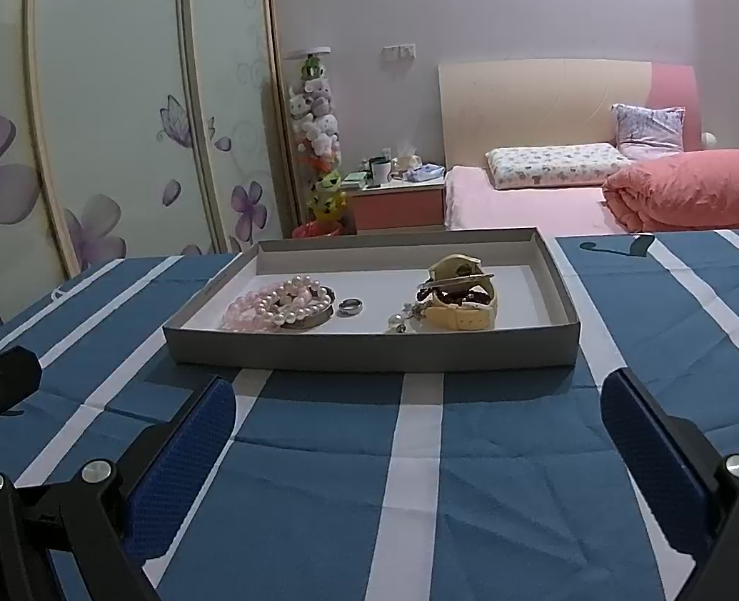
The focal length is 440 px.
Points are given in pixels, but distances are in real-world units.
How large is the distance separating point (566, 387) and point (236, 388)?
9.31 inches

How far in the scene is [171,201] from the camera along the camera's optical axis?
143.7 cm

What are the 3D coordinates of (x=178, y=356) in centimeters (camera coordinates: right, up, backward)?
(-16.6, -5.1, -35.7)

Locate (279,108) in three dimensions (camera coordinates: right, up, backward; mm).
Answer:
(-521, 1041, -2250)

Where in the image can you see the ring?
(350, 307)

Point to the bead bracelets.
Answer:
(285, 307)

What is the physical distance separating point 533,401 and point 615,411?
180mm

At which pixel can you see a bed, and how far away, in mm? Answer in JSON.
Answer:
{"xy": [563, 207], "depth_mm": 1506}

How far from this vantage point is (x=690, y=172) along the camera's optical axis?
101.1cm

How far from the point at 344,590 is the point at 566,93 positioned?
234.0 centimetres

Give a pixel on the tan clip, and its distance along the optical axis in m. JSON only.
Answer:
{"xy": [460, 296], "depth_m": 0.372}

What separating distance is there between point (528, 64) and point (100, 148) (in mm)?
1970

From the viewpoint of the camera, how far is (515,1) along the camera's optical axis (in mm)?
1814

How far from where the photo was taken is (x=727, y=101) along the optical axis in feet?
5.719

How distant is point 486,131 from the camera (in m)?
2.088

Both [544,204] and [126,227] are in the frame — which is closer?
[126,227]

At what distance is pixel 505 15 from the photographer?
1.861m

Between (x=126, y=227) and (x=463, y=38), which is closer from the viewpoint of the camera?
(x=126, y=227)

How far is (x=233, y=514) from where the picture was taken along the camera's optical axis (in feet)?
0.706

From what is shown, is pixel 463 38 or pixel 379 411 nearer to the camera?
pixel 379 411

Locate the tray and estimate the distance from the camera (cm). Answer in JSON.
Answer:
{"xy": [370, 350], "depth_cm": 30.8}

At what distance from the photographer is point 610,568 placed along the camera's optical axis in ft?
0.492
